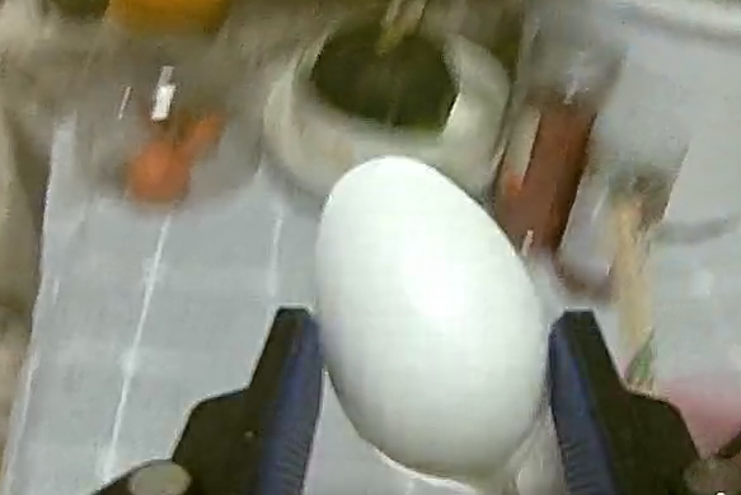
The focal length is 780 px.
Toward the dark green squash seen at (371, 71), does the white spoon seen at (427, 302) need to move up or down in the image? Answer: Up.
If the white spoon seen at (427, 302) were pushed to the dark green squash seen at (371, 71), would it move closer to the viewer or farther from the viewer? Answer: Farther.
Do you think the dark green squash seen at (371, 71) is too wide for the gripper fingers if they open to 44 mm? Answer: Yes.
